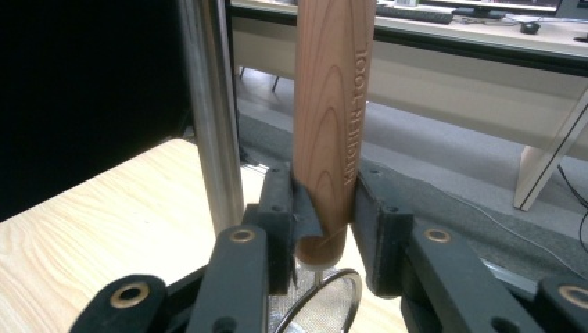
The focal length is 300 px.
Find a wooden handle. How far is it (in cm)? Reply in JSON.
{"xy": [336, 21], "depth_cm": 7.5}
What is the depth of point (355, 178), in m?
0.096
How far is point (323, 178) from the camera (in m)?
0.092
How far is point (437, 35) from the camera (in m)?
0.917
